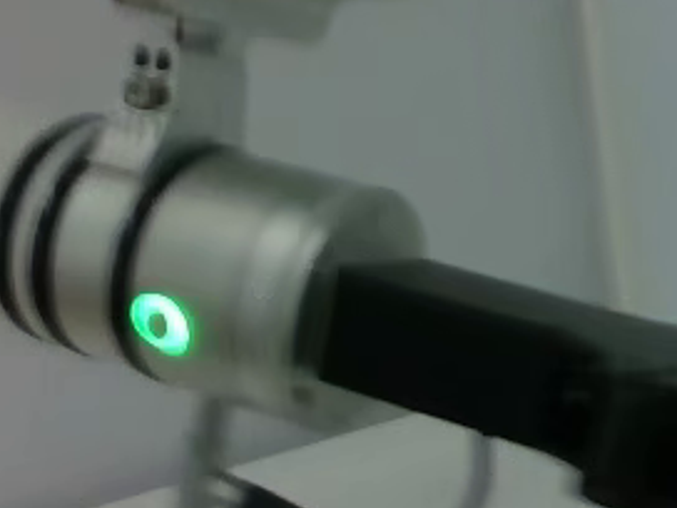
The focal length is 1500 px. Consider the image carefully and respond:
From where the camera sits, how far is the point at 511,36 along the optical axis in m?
0.81

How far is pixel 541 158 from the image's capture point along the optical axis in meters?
0.83

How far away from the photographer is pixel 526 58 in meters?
0.81

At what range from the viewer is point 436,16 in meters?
0.78

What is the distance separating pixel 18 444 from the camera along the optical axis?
0.74 metres

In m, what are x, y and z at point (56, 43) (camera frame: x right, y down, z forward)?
(-0.126, -0.094, 0.698)

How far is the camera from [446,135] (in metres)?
0.80

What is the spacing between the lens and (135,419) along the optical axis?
0.77 metres

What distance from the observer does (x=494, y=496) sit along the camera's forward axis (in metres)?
0.68

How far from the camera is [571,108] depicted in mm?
830
